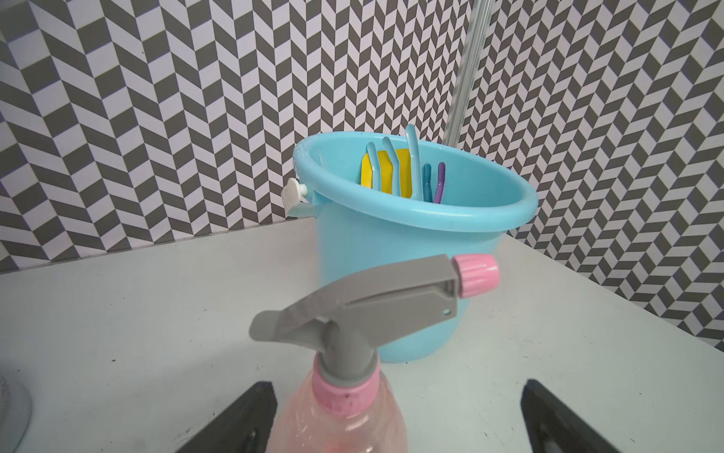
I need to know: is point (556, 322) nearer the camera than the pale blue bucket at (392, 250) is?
No
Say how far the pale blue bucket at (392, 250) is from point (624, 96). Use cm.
54.4 cm
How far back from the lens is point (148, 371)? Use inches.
8.8 in
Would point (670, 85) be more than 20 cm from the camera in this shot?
Yes
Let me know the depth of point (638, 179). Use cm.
44.8 cm
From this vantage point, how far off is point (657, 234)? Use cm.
44.4 cm
